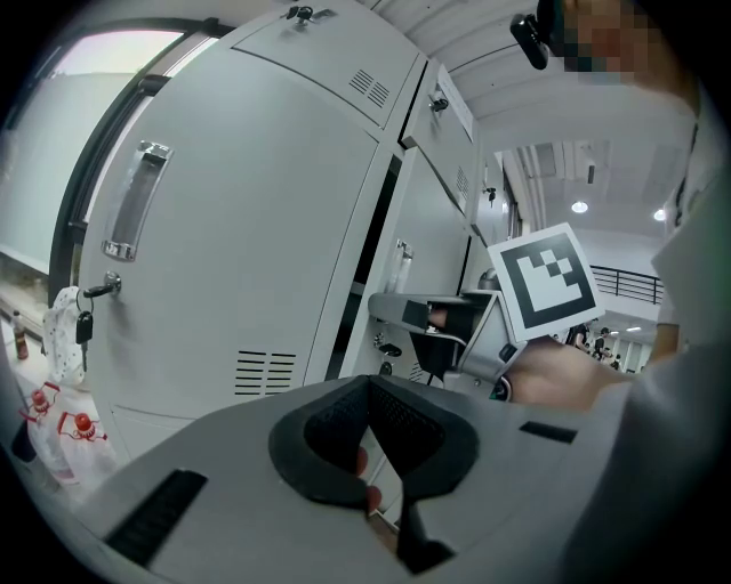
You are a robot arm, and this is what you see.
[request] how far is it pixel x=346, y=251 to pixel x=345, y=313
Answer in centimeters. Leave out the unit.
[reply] 8.2
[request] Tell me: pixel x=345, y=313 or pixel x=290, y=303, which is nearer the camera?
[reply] pixel x=290, y=303
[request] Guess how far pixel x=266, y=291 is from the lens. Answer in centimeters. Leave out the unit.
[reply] 16.3
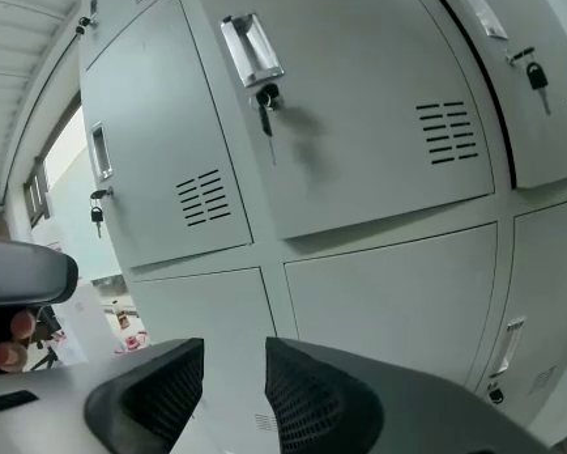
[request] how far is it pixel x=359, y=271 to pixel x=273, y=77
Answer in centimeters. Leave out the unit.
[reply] 22.4
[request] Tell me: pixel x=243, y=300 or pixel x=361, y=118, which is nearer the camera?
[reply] pixel x=361, y=118
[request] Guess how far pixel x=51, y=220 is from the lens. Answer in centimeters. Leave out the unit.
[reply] 75.2
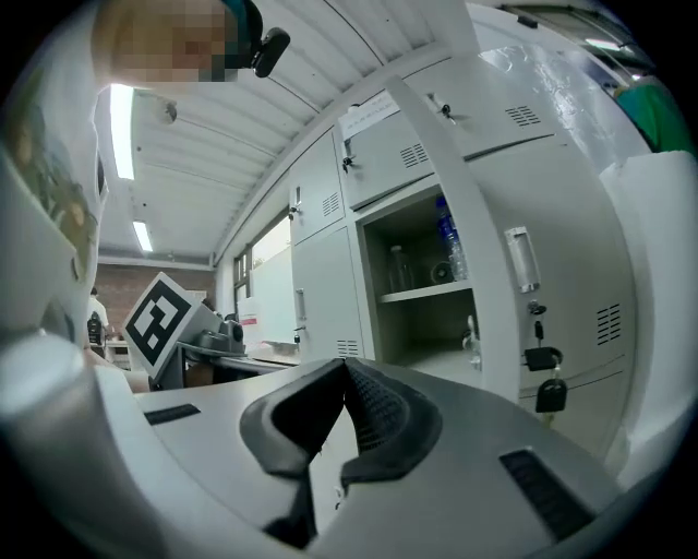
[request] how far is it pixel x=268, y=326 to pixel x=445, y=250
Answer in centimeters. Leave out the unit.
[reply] 254.4
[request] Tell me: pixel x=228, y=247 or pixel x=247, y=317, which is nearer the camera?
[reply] pixel x=247, y=317
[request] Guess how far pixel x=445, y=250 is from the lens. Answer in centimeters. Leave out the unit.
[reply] 60.1
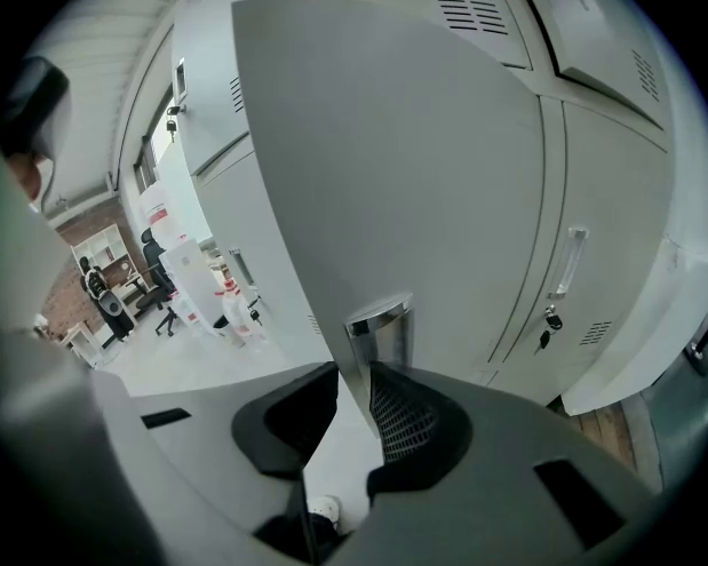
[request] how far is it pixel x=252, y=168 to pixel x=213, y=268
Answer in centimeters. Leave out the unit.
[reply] 216.5
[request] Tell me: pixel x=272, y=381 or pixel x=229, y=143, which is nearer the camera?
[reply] pixel x=272, y=381
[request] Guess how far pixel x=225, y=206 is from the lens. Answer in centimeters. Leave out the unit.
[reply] 27.0
